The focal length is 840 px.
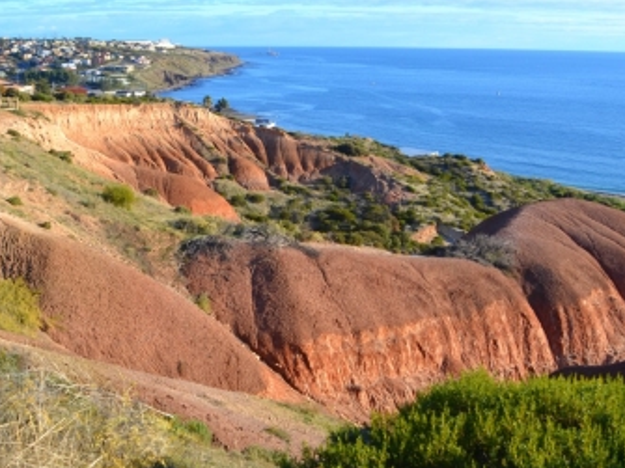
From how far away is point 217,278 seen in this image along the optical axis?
2735cm

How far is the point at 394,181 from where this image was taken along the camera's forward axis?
65.3 meters

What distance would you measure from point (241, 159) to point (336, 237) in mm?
23748

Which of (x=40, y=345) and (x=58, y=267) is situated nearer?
(x=40, y=345)

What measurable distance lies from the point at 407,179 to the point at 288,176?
987cm

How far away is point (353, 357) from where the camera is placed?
27513mm

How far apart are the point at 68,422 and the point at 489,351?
23898mm

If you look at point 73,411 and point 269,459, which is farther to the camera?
point 269,459

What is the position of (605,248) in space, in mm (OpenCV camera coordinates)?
(13263, 666, 38124)

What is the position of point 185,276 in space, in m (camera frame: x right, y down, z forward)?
(-4.11, 1.38, 27.20)

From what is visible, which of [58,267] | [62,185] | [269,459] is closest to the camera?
[269,459]

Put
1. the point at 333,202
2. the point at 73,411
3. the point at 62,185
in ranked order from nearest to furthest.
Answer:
1. the point at 73,411
2. the point at 62,185
3. the point at 333,202

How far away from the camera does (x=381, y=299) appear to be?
2900cm

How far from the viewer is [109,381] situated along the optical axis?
15.1 meters

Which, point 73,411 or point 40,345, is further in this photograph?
point 40,345

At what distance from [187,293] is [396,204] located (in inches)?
1429

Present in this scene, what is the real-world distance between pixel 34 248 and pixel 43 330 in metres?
2.66

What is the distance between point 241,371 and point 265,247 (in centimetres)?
644

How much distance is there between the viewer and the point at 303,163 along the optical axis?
234 feet

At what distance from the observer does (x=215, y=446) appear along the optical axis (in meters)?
14.2

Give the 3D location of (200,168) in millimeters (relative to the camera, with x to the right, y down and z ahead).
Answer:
(-8406, -4910, 62787)

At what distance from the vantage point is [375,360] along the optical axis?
92.0 feet

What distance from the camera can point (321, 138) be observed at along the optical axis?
259ft
